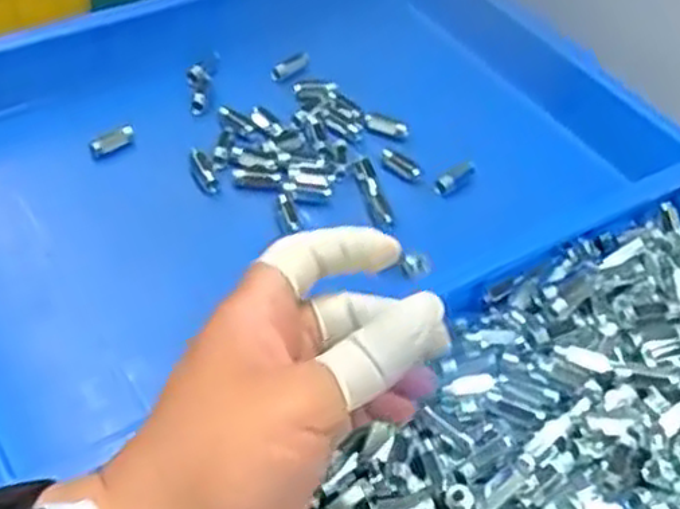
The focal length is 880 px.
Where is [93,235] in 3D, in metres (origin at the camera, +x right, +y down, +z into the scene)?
(-0.136, -0.010, 0.480)

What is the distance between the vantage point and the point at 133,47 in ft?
1.815

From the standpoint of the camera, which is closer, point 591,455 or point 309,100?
point 591,455

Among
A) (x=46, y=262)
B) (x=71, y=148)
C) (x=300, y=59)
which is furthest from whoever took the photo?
(x=300, y=59)

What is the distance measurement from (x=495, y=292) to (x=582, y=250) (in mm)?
59

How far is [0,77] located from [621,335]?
0.380 meters

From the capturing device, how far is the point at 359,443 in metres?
0.390

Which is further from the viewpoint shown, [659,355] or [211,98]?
[211,98]

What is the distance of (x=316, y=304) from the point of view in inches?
13.68

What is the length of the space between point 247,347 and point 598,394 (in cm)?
18.3

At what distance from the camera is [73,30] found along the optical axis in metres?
0.541

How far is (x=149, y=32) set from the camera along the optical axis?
559 mm

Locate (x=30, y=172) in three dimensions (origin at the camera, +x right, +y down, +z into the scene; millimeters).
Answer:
(-179, -47, 501)

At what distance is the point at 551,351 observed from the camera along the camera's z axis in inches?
16.12

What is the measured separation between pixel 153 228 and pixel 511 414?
8.77 inches

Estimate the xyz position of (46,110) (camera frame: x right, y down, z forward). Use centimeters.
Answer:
(-18.1, -8.9, 53.5)

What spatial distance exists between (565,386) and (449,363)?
0.052 meters

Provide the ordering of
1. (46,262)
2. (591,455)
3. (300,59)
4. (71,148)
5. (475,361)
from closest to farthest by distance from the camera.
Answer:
(591,455) → (475,361) → (46,262) → (71,148) → (300,59)

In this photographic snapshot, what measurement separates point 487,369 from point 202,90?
267mm

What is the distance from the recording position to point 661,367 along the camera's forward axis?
410mm

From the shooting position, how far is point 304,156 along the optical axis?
0.523m

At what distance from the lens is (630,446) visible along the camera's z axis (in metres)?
0.374

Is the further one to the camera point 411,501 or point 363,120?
point 363,120
